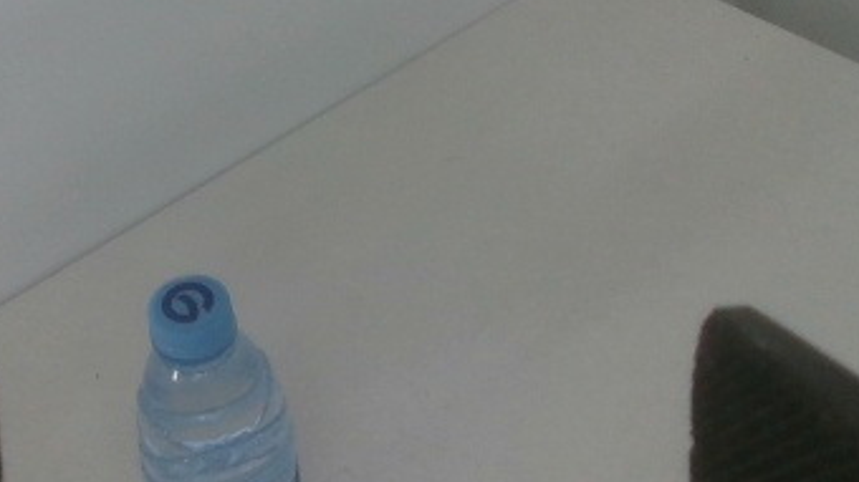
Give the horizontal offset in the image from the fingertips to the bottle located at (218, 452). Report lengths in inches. For the bottle located at (218, 452): 1.4 inches left.
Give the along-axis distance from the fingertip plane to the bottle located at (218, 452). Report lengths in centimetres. 25.7 centimetres forward.
